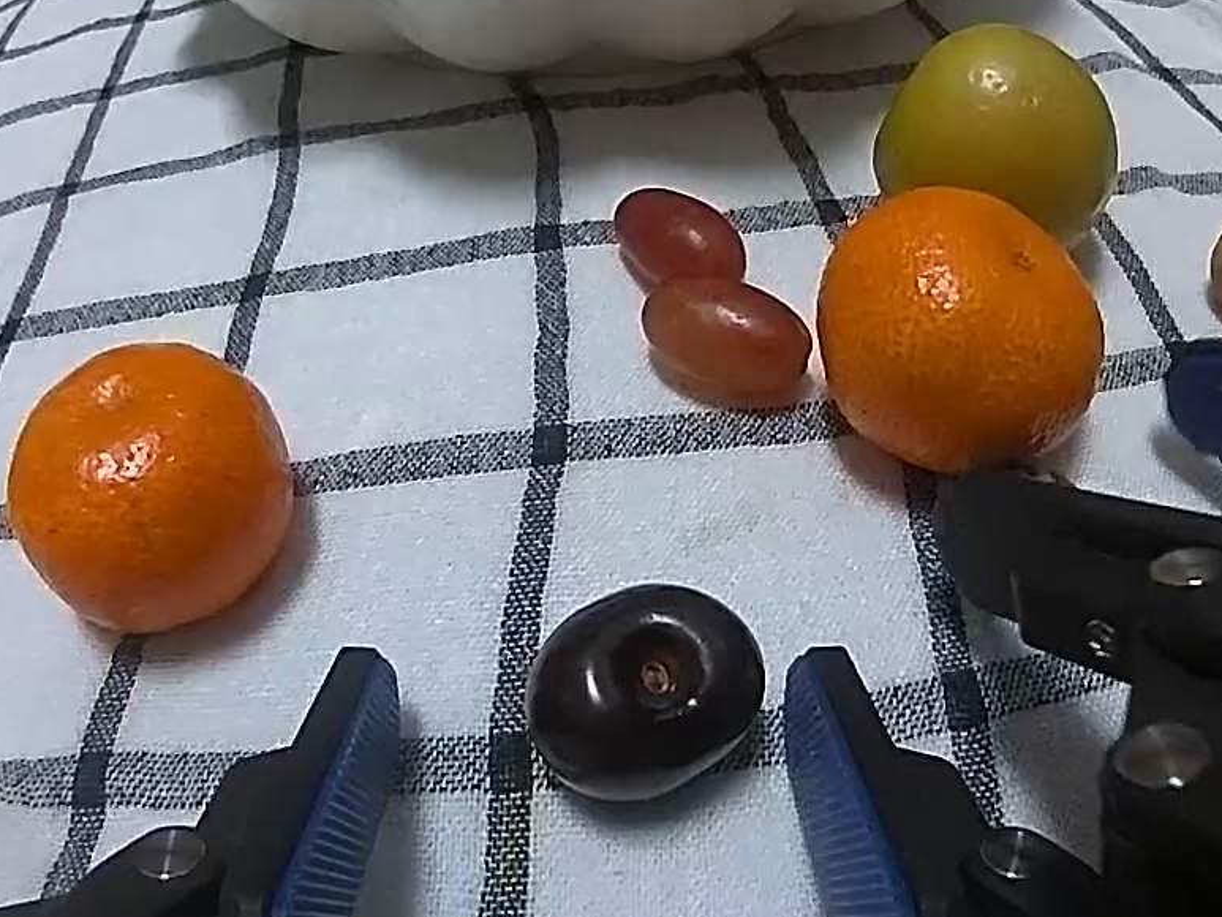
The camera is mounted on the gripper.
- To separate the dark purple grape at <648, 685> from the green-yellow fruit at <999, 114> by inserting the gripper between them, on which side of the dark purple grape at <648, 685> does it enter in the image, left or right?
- Right
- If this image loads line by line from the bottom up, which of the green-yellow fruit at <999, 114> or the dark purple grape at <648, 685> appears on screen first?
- The dark purple grape
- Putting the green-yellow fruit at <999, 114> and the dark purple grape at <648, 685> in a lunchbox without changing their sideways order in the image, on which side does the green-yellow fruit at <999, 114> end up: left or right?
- Right
